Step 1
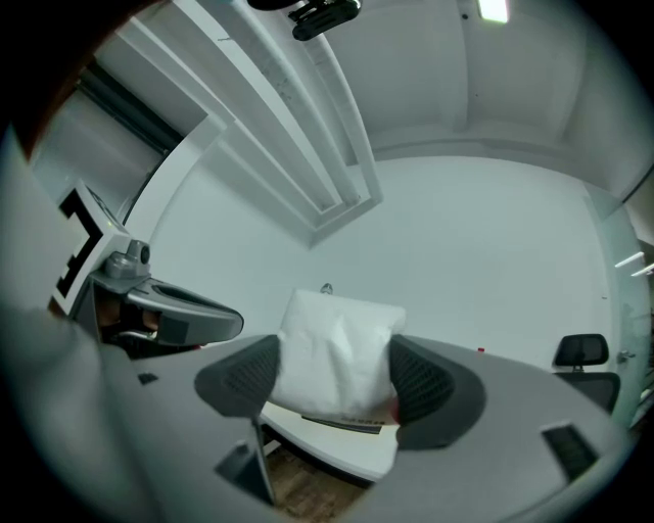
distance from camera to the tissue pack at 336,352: 8.3 centimetres
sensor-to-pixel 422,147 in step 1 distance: 130.1 centimetres
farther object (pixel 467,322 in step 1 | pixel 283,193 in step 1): Pixel 283,193 in step 1
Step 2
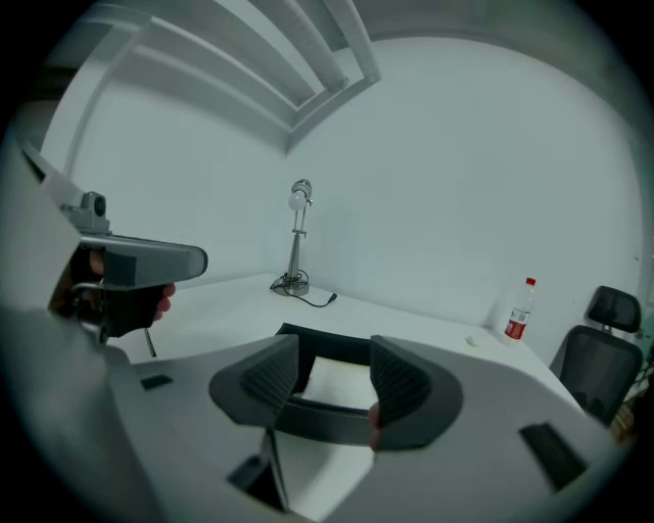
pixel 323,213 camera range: 70.7 centimetres
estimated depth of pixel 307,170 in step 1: 101.3 centimetres
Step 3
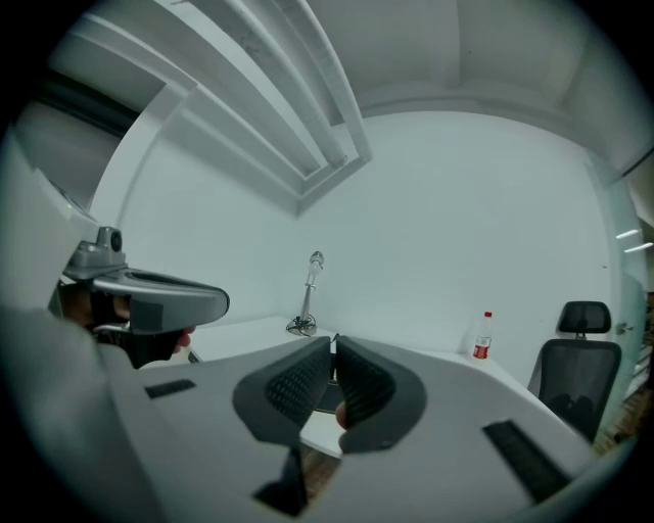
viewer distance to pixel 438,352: 57.4 centimetres
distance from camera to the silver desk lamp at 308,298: 78.3 centimetres
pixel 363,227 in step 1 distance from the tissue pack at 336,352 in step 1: 107.6 centimetres
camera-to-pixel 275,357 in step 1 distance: 8.7 centimetres
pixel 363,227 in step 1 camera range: 109.0 centimetres
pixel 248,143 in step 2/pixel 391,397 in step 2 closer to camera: Pixel 391,397 in step 2
